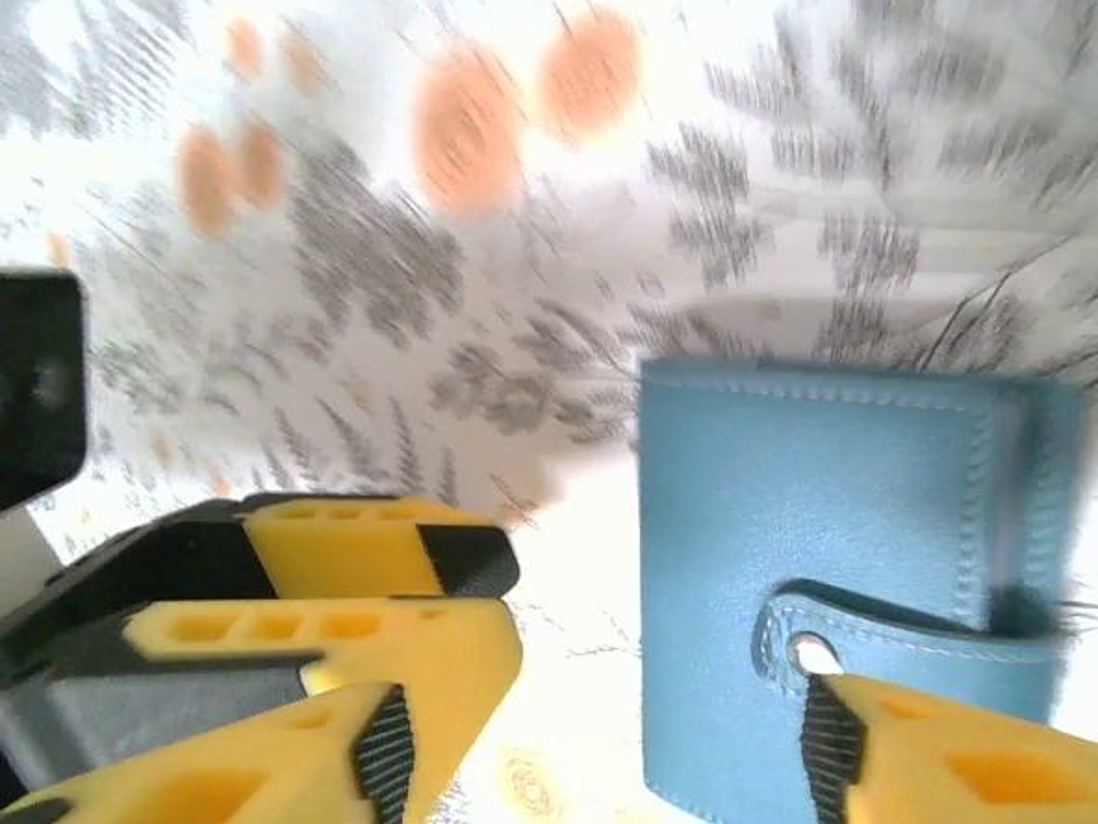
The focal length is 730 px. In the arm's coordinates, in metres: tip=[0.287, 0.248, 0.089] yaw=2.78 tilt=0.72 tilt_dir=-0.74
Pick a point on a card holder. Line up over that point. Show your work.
Card holder: at (867, 515)
Where the gripper would land: (793, 578)
Gap right in the picture: about 0.014 m
Gap up in the picture: about 0.015 m
Picture right, in the arm's axes = (cos(yaw), sin(yaw)) = (cos(2.78), sin(2.78)) = (-0.935, 0.354)
Picture up, in the arm's axes = (-sin(yaw), cos(yaw)) = (-0.354, -0.935)
Move = gap right * picture right + gap up * picture up = 0.014 * (-0.935, 0.354) + 0.015 * (-0.354, -0.935) = (-0.018, -0.009) m
Goal = tip + move = (0.287, 0.248) + (-0.018, -0.009) = (0.269, 0.239) m
Distance to move = sqrt((-0.018)^2 + (-0.009)^2) = 0.02012 m
Lined up to begin with (within 0.02 m)? 0.02012 >= 0.02, so no
